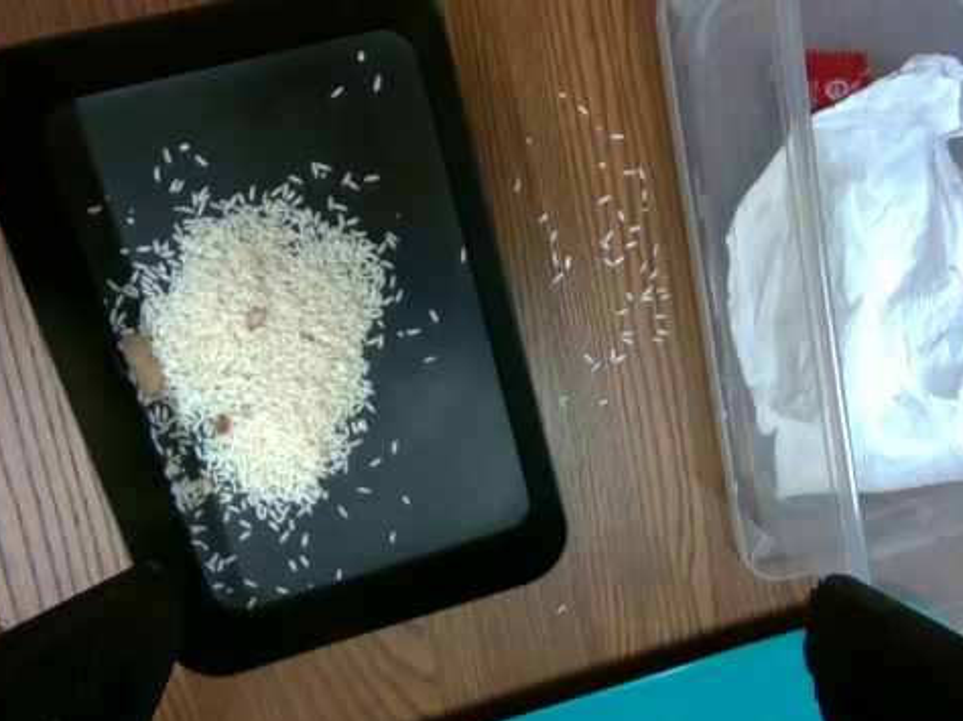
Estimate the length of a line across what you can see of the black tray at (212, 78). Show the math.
Physical span ≈ 20.7 cm
Edge pixels: (60, 375), (498, 265)
Span in pixels = √((498 − 60)² + (375 − 265)²) = 452 px
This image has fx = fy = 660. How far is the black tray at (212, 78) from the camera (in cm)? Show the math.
Depth = focal length × physical span ÷ span in pixels = 660 × 20.7 ÷ 452 = 30.2 cm
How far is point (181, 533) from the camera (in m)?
0.32
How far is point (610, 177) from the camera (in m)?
0.32
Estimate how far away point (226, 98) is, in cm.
29.0
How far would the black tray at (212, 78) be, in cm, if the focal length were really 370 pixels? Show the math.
Depth = focal length × physical span ÷ span in pixels = 370 × 20.7 ÷ 452 = 16.9 cm
